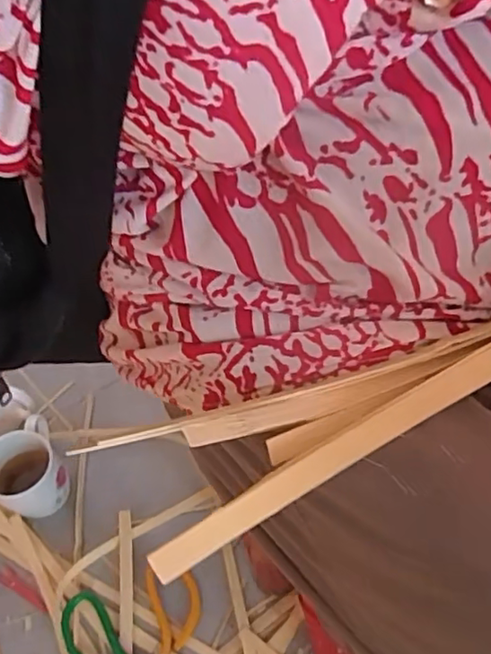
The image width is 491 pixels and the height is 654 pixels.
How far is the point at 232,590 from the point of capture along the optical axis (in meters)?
0.610

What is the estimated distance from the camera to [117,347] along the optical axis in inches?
13.12

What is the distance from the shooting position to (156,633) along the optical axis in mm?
596

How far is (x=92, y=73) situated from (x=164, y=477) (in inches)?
23.32

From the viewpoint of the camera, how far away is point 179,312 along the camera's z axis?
274mm

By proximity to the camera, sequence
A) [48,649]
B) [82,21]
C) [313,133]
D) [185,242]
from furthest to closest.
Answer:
1. [48,649]
2. [185,242]
3. [313,133]
4. [82,21]

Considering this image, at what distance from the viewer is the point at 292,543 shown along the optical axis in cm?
26.5

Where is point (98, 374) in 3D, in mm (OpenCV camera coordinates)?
(-189, 68, 801)

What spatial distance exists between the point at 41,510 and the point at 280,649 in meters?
0.307

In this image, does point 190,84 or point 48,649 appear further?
point 48,649

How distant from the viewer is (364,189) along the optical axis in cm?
24.1

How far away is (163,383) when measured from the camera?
0.302 meters

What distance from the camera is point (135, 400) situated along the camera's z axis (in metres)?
0.772

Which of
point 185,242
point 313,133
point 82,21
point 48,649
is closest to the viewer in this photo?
point 82,21

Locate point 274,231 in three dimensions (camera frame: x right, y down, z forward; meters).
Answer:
(0.012, -0.035, 0.255)

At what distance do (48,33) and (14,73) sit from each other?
0.067 ft

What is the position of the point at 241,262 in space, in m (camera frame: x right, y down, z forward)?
(-0.001, -0.024, 0.260)

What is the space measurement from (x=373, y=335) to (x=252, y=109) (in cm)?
10.1

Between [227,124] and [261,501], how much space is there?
0.423ft

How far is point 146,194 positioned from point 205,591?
18.96 inches

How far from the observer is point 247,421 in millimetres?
230

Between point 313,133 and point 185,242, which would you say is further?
point 185,242

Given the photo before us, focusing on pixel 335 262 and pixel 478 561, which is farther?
pixel 335 262
